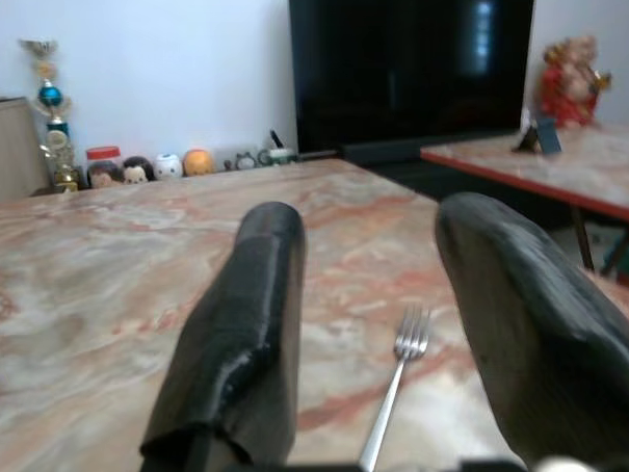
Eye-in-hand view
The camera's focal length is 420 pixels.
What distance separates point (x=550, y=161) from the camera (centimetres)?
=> ~102.8 centimetres
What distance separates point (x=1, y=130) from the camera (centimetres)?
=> ~102.2 centimetres
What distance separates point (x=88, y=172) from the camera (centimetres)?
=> ~127.8 centimetres
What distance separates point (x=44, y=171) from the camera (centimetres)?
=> ~126.1 centimetres
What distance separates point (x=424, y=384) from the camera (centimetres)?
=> ~26.7 centimetres
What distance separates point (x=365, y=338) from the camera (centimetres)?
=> ~31.6 centimetres
